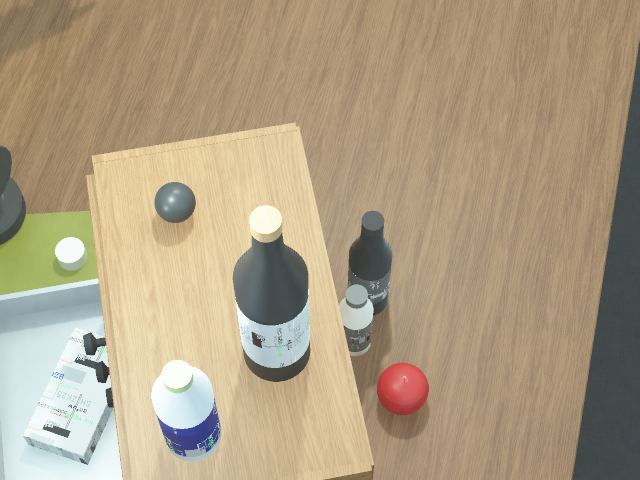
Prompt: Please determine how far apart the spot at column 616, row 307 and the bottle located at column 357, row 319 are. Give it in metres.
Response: 1.06 metres

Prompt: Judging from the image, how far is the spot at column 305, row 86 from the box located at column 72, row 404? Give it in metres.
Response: 0.65 metres

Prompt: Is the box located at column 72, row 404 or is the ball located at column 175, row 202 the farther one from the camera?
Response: the box

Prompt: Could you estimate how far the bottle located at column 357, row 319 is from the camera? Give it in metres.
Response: 1.69 metres

